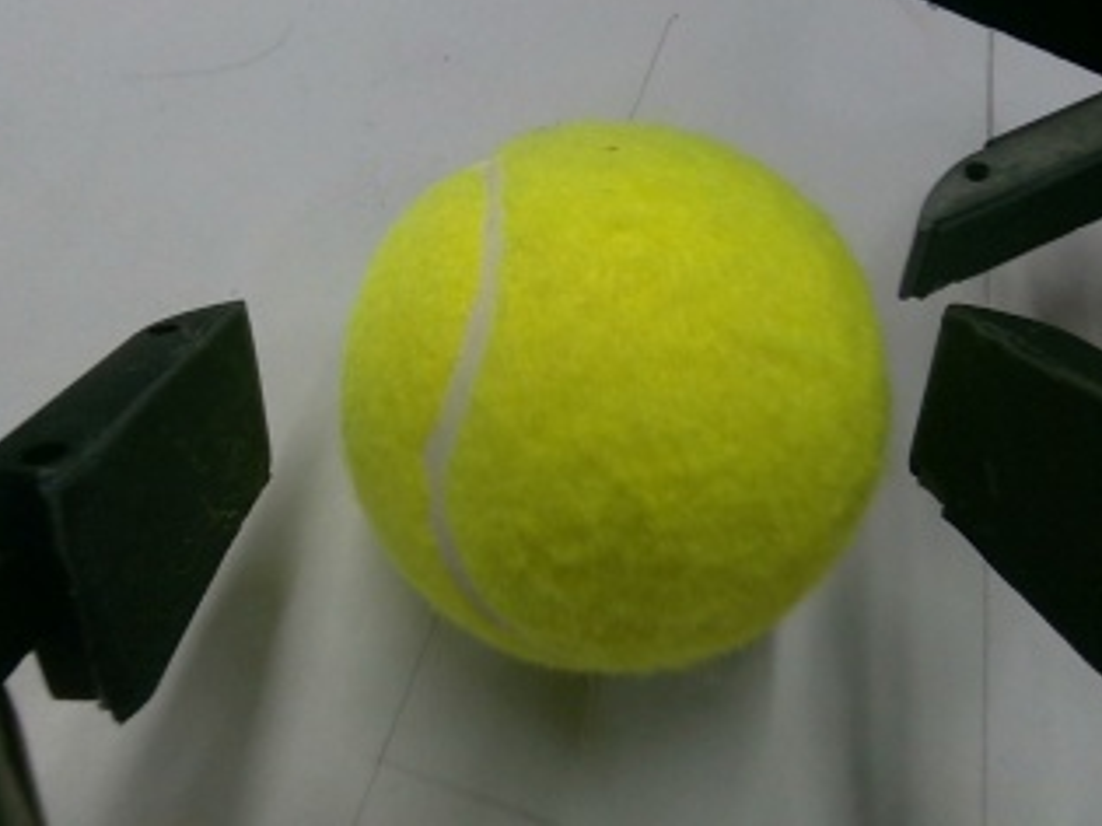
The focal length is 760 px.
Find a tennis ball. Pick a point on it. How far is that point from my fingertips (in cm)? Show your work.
Where the fingertips would meet: at (575, 373), depth ≈ 10.8 cm
Tennis ball: at (617, 376), depth ≈ 6.7 cm
Ahead = object depth - fingertip depth = 6.7 - 10.8 = -4.1 cm
Right of the fingertips ≈ 0.2 cm
Down from the fingertips ≈ 0.2 cm
Distance = sqrt(ahead^2 + right^2 + down^2) = sqrt((-4.1)^2 + 0.2^2 + 0.2^2) = 4.1 cm
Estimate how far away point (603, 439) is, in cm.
6.7
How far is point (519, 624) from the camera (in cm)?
7.7
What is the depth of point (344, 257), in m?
0.138
